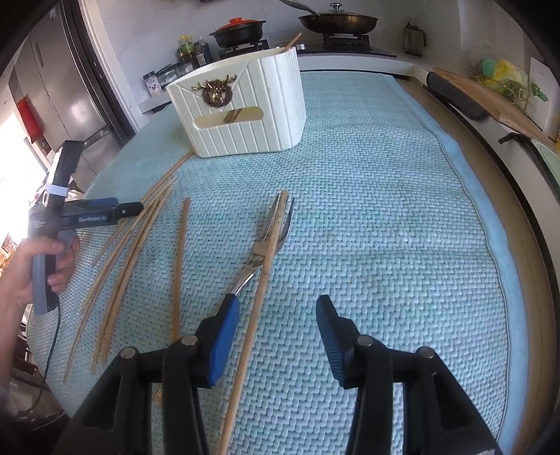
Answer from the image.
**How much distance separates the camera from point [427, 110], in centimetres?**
29 cm

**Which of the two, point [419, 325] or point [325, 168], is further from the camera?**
point [325, 168]

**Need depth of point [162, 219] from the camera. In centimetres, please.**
23 cm

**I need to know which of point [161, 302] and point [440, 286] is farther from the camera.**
point [161, 302]

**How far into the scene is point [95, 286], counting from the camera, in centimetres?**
20 cm

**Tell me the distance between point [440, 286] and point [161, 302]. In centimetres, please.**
23 cm

